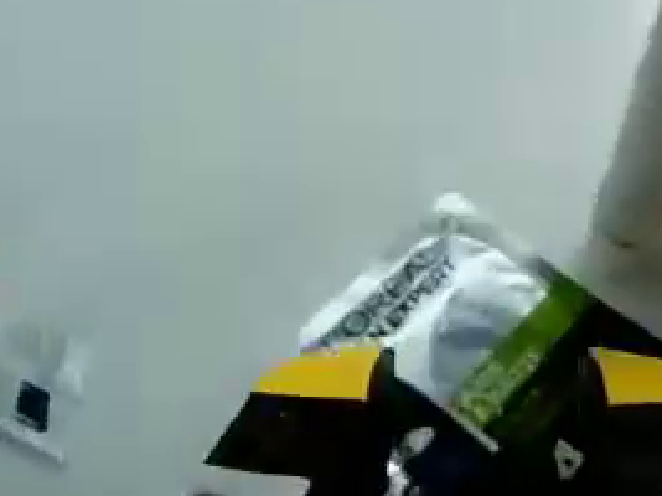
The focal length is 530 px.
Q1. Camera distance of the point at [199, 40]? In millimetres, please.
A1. 339 millimetres.

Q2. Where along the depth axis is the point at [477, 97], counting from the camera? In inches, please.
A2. 10.5 inches.

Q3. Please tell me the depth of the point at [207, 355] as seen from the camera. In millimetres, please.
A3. 230 millimetres.

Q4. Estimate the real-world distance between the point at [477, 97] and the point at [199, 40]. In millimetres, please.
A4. 197 millimetres.

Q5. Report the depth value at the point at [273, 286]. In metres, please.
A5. 0.240 metres.

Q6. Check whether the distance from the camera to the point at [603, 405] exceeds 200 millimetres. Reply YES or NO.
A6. NO.

